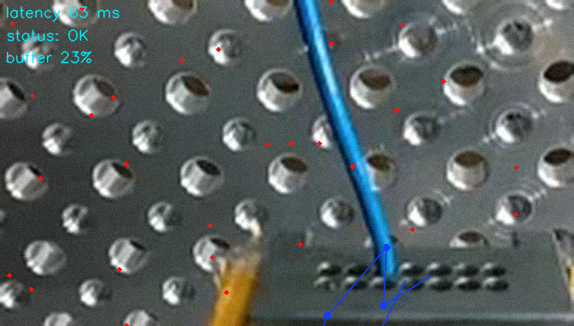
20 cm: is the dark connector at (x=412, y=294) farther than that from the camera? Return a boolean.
False
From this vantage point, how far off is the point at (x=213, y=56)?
19.6 cm
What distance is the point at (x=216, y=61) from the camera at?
19.6 cm
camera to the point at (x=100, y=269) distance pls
22.3 cm
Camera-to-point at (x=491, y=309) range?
11.2 cm
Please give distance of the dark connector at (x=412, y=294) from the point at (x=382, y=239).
1.0 cm
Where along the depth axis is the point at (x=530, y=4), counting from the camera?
18.0 cm
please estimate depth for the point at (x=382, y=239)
12.3 cm
